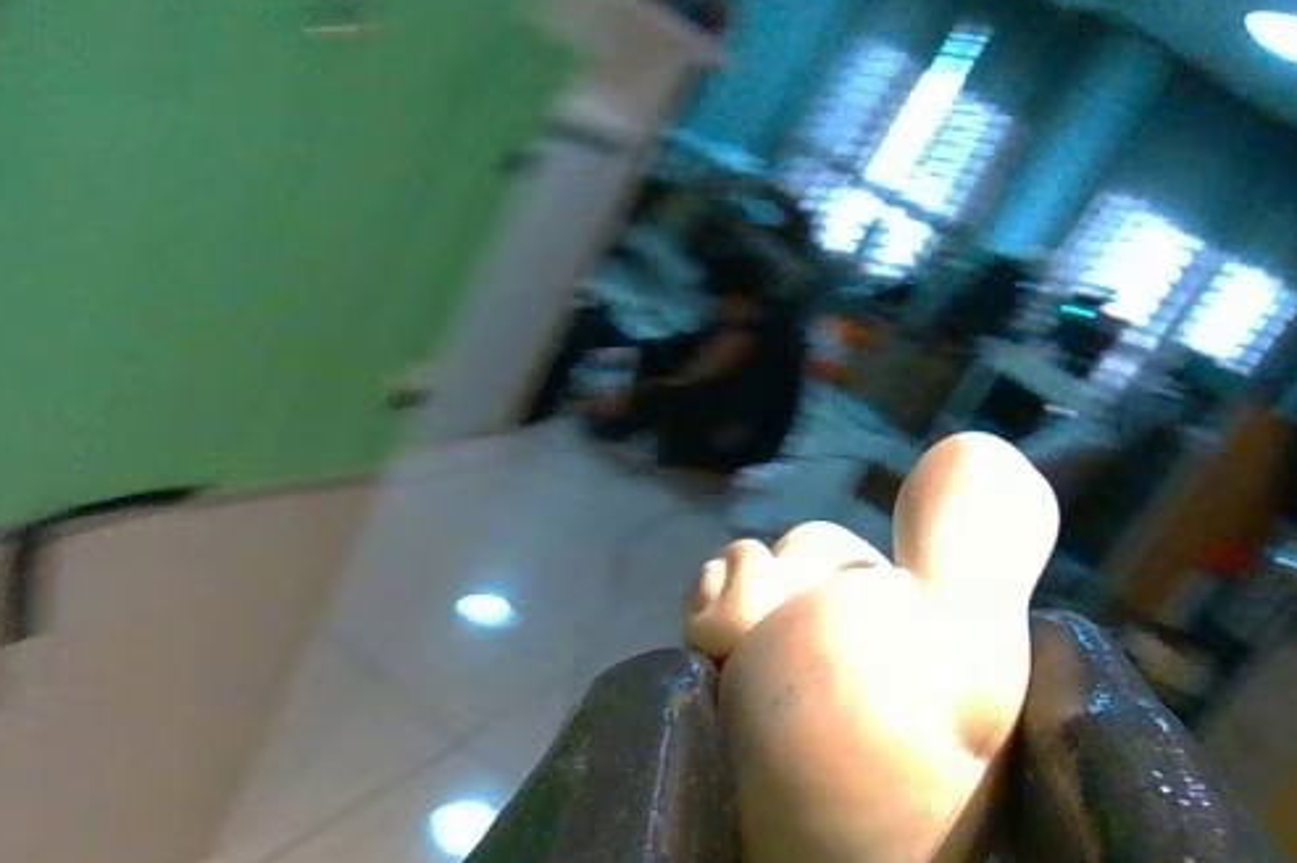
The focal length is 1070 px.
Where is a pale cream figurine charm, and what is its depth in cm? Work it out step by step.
Pixel: (880, 685)
Edge pixels: (721, 723), (1029, 668)
Apparent size = √((1029 - 721)² + (723 - 668)²) = 313 px
True size ≈ 2.5 cm
Distance = focal length × true size / apparent size = 1070 × 2.5 / 313 = 8.5 cm
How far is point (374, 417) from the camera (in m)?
0.79
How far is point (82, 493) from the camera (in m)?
0.57
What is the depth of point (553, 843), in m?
0.07
